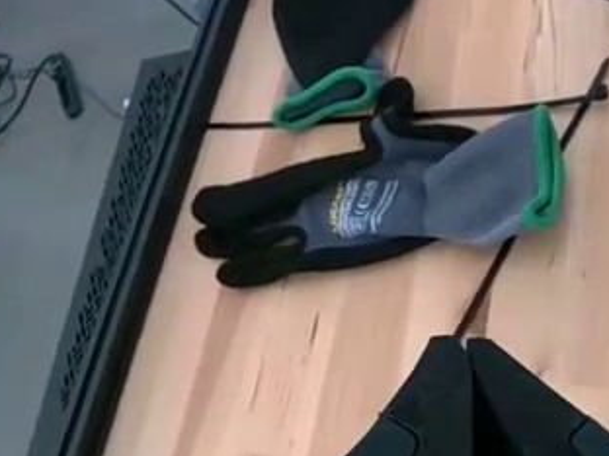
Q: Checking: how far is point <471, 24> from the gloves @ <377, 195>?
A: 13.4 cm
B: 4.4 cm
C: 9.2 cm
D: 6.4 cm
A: A
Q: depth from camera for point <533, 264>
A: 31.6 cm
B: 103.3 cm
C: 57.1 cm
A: A
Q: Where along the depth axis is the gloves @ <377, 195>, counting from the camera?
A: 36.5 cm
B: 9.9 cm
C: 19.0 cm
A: A
